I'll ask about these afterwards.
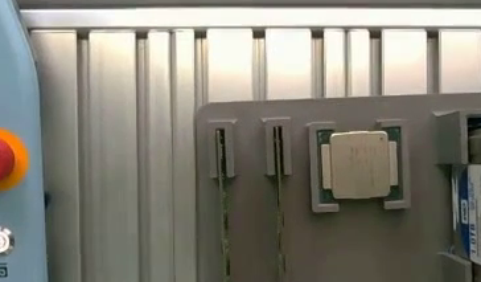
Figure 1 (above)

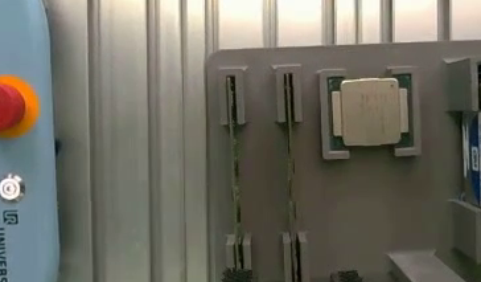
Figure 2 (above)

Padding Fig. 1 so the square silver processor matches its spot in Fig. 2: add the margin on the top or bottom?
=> bottom
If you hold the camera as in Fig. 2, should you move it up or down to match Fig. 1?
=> up
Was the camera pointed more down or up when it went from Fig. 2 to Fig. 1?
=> up
